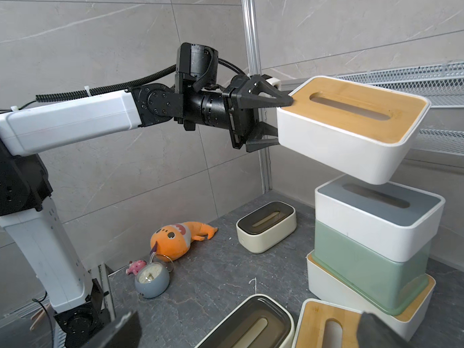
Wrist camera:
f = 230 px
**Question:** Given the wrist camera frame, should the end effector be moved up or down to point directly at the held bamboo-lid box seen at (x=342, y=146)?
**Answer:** up

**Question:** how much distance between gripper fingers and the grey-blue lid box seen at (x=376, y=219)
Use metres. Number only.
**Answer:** 0.309

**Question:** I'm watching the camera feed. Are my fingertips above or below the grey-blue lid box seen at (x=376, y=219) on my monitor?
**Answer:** below

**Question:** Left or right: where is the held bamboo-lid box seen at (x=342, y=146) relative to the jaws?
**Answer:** right

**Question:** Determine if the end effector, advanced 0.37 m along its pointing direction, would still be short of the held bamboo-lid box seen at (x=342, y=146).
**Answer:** nope

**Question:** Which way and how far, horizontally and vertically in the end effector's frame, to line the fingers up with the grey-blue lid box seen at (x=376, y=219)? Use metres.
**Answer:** right by 0.187, then down by 0.095

